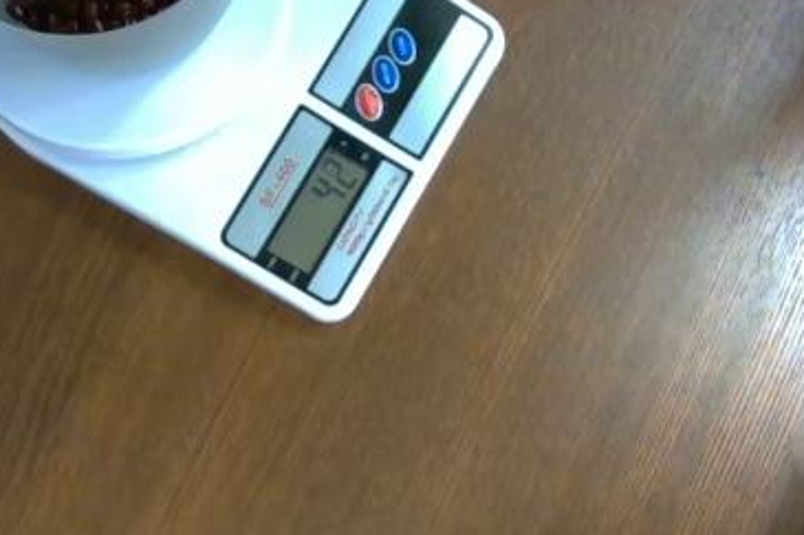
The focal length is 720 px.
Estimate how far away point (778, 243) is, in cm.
31.6
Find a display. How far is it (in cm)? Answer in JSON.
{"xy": [327, 197], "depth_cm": 29.9}
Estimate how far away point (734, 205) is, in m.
0.32
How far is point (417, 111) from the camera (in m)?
0.30
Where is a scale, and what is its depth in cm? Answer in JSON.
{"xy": [258, 130], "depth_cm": 29.7}
